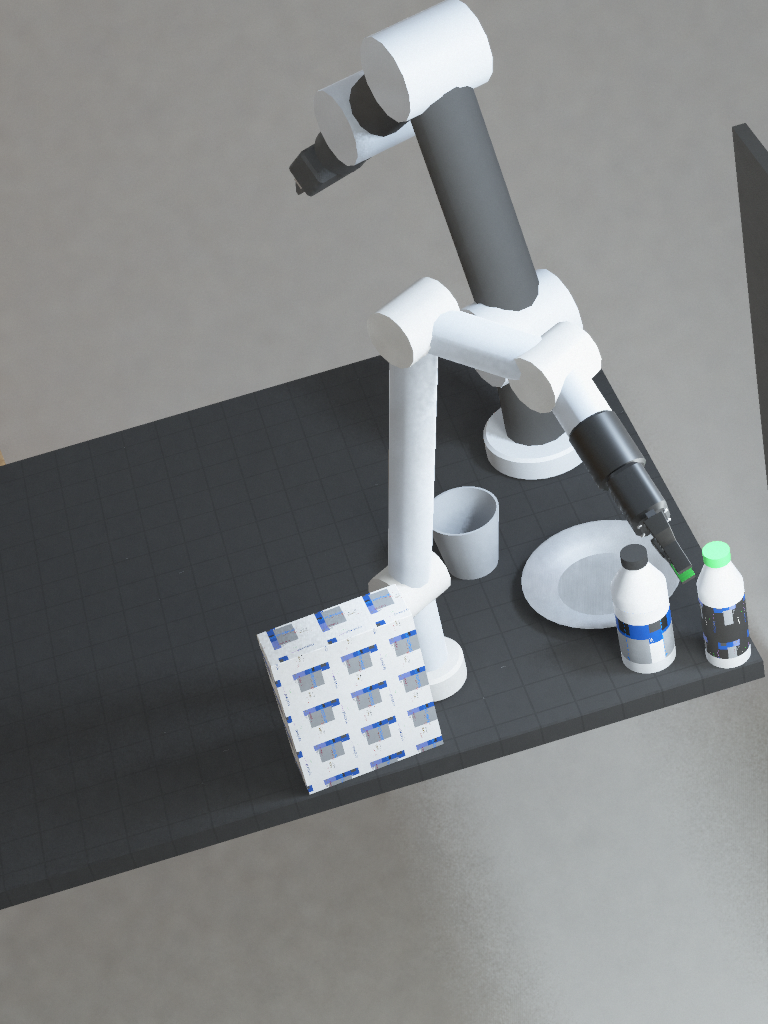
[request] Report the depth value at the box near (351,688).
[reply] 2.39 m
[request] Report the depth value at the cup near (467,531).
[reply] 2.72 m
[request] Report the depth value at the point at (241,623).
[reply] 2.71 m
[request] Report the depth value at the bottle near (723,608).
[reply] 2.43 m
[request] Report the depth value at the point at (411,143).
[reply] 5.31 m
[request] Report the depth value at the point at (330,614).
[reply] 2.38 m
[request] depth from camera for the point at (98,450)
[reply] 3.04 m
